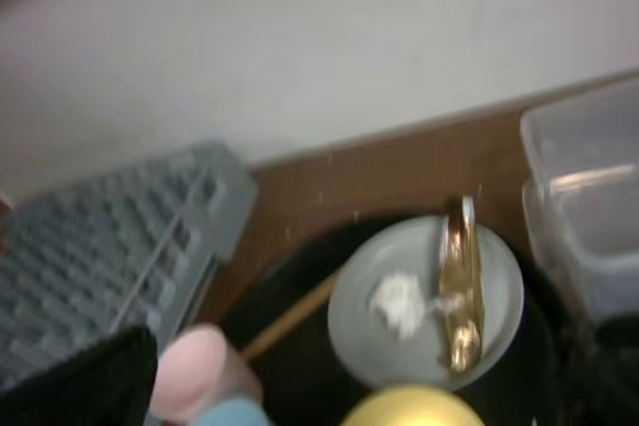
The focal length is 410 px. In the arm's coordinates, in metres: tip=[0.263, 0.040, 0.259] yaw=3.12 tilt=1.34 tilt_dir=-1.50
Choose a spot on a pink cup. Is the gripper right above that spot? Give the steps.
Pink cup: pixel (205, 375)
Where the gripper would land: below the picture
Gap right in the picture ≈ -0.214 m
Gap up in the picture ≈ 0.128 m
Picture right, in the arm's axes = (cos(yaw), sin(yaw)) = (cos(3.12), sin(3.12)) = (-1.000, 0.022)
Picture up, in the arm's axes = (-sin(yaw), cos(yaw)) = (-0.022, -1.000)
Move = gap right × picture right + gap up × picture up = -0.214 × (-1.000, 0.022) + 0.128 × (-0.022, -1.000) = (0.211, -0.133) m
Goal = tip + move = (0.263, 0.040) + (0.211, -0.133) = (0.474, -0.093) m
Distance to move = √(0.211² + (-0.133)²) = 0.249 m
Lined up (within 0.02 m)? 0.249 ≥ 0.02, so no
